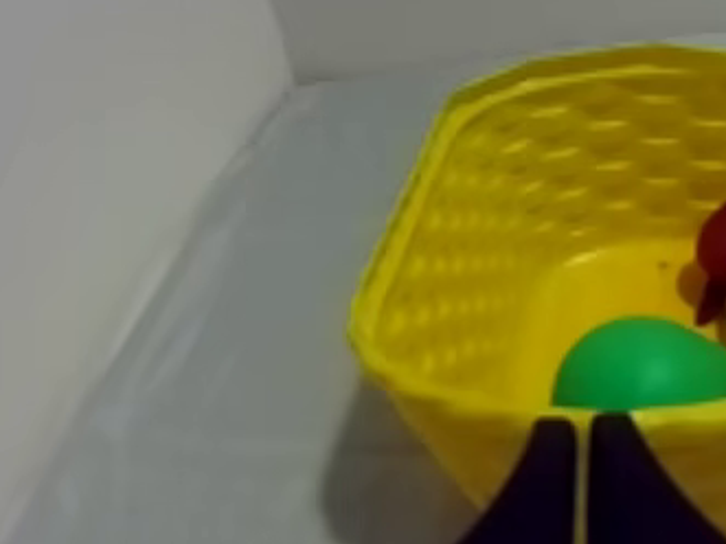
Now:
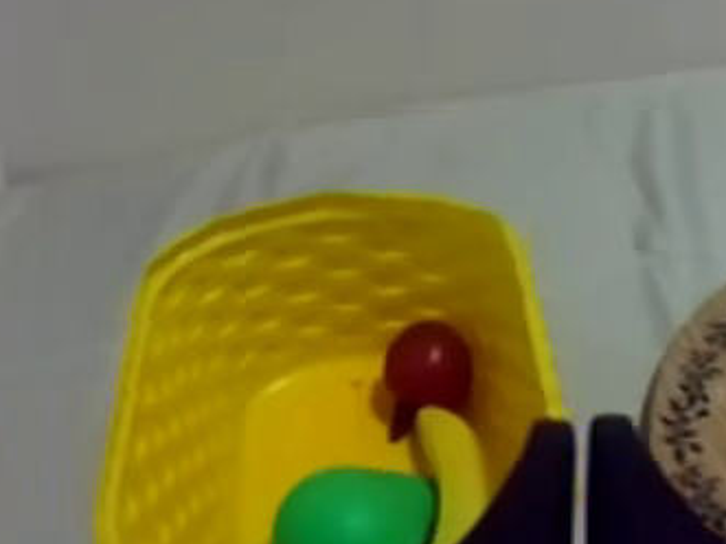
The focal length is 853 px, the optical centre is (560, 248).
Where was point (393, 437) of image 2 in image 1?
[700, 320]
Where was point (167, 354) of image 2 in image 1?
[460, 193]
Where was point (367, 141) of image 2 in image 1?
hidden
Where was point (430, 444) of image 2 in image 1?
out of view
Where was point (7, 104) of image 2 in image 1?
out of view
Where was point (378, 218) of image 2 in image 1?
[706, 79]
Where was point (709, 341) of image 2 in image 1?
out of view
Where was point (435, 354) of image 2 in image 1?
out of view
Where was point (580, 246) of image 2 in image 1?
out of view
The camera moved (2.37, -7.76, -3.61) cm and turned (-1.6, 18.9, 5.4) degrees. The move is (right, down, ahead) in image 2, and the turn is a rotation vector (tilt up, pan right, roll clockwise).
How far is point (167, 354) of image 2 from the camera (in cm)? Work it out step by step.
Match in image 1: (460, 193)
Lens distortion: too large to triangulate
Depth by eye ≈ 38.8 cm
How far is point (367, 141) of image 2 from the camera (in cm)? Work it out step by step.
Match in image 1: hidden, so can't triangulate
Depth by eye ≈ 66.7 cm
